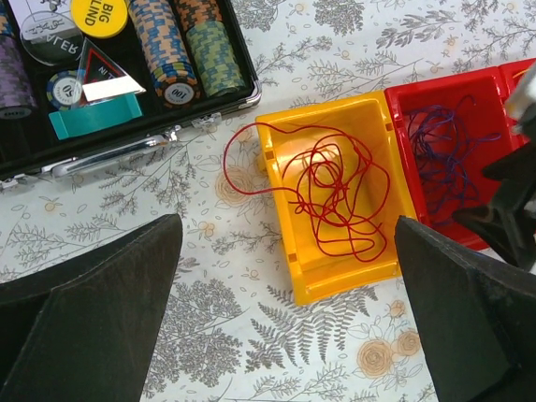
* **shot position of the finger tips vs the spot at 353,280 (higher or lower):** higher
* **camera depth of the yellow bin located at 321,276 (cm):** 35.6
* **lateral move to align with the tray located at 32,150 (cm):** 23.8 left
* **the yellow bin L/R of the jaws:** right
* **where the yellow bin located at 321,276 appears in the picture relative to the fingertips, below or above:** below
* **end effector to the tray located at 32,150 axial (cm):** 15.2
